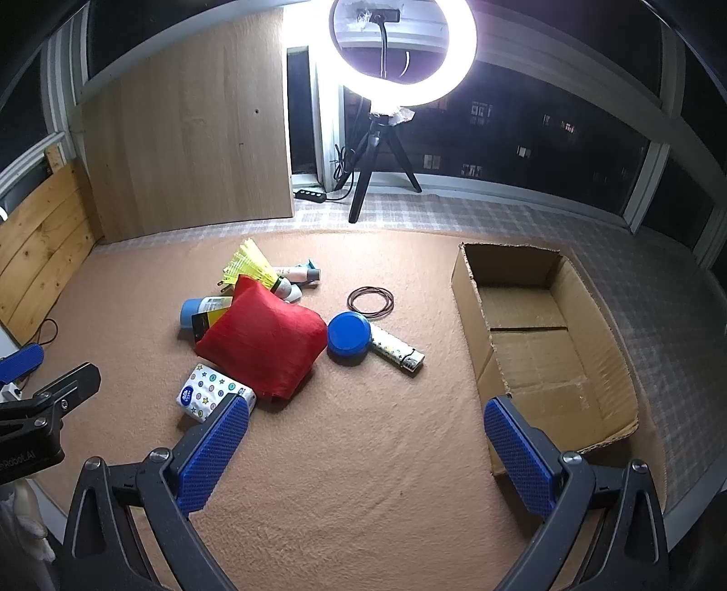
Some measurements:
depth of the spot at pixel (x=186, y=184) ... 17.8 in.
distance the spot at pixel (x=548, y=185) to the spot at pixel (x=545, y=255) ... 19.5 in.
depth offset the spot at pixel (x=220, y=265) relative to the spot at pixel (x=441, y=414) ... 5.8 in.
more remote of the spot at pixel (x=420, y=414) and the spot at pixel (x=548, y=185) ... The spot at pixel (x=548, y=185).
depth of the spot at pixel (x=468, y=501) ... 8.0 in.
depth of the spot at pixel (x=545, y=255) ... 12.9 in.
